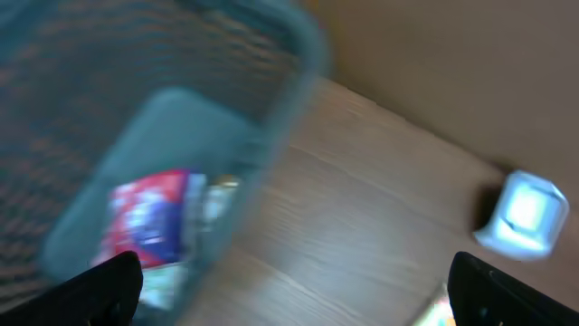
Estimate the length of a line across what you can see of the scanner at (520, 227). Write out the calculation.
Physical size: about 14.8 cm
Endpoints: (506, 256), (544, 179)
Size in the image = sqrt((544 - 506)^2 + (256 - 179)^2) = 86 px
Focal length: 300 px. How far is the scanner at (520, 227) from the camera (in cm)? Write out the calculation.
Depth = focal length * physical size / size in the image = 300 * 14.8 / 86 = 51.6 cm
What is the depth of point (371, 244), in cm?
51.5
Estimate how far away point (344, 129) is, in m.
0.579
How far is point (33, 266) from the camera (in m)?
0.405
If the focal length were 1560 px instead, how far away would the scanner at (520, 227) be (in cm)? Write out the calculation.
Depth = focal length * physical size / size in the image = 1560 * 14.8 / 86 = 268.5 cm
